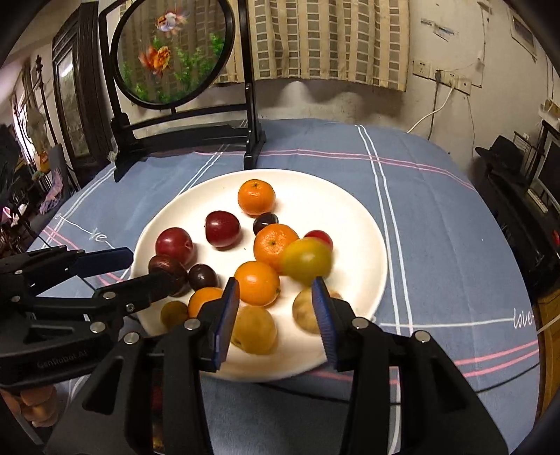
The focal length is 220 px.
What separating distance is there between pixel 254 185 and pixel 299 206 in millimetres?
61

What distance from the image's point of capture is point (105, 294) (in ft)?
0.262

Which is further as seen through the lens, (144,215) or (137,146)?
(137,146)

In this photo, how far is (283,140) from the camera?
421 mm

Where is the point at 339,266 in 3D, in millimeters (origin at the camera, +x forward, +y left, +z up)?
(201, -61, -37)

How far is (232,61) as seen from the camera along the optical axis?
65.8cm

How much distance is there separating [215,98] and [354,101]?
0.667m

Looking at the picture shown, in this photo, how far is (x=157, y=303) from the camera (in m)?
0.172

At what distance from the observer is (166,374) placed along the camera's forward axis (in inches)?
1.90

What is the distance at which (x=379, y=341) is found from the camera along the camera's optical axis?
0.212 ft

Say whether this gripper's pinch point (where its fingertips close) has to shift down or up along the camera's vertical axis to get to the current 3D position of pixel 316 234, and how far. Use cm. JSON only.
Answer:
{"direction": "up", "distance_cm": 3.1}

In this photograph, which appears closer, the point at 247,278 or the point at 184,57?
the point at 247,278

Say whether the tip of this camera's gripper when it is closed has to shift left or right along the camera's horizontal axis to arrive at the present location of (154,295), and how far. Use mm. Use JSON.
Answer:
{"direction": "left", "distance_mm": 79}

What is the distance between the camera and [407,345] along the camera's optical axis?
2.52 inches

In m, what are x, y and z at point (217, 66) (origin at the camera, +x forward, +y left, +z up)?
(0.291, 0.106, 0.287)

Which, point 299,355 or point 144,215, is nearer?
point 299,355

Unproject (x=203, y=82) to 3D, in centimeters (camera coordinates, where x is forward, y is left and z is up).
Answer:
(31.5, 13.6, 26.9)

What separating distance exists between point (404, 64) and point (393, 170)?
0.637m

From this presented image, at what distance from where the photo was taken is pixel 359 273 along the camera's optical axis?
0.605 feet

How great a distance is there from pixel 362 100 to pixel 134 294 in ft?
3.420

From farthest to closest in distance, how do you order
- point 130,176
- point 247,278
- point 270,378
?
point 130,176 → point 247,278 → point 270,378

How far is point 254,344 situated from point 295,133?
0.429 m

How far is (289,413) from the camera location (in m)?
0.113

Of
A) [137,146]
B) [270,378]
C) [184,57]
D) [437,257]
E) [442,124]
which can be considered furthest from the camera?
[442,124]

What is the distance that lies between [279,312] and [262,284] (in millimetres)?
35

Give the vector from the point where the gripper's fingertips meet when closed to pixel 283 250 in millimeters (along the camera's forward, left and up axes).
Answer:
(42, -4, 19)

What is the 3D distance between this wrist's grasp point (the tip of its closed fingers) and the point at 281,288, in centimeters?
6.6
